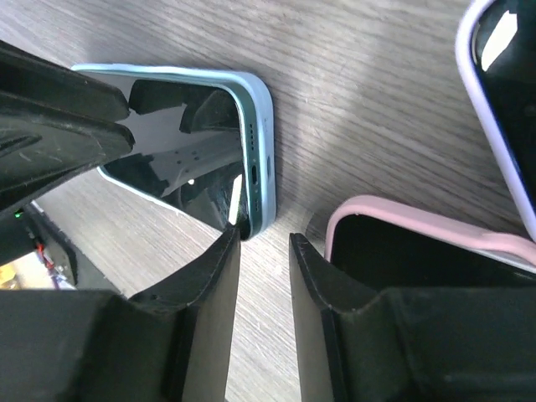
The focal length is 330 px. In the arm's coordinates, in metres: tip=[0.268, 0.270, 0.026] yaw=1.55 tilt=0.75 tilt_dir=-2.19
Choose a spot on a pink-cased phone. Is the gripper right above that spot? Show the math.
Pink-cased phone: at (511, 249)
Going straight down, the gripper lands at: (269, 235)
Offset right in the picture ≈ 0.086 m
Offset up in the picture ≈ 0.031 m (measured parallel to the ground, though from here the point appears below the landing spot)
Picture right, in the arm's axes = (cos(yaw), sin(yaw)) = (cos(1.55), sin(1.55)) = (0.021, 1.000)
Picture up, in the arm's axes = (-sin(yaw), cos(yaw)) = (-1.000, 0.021)
Move = offset right * picture right + offset up * picture up = 0.086 * (0.021, 1.000) + 0.031 * (-1.000, 0.021) = (-0.029, 0.087) m
Target = tip + move = (0.268, 0.270) + (-0.029, 0.087) = (0.239, 0.357) m
Length of the move = sqrt((-0.029)^2 + 0.087^2) = 0.092 m
Lined up (within 0.02 m)? 0.092 >= 0.02, so no
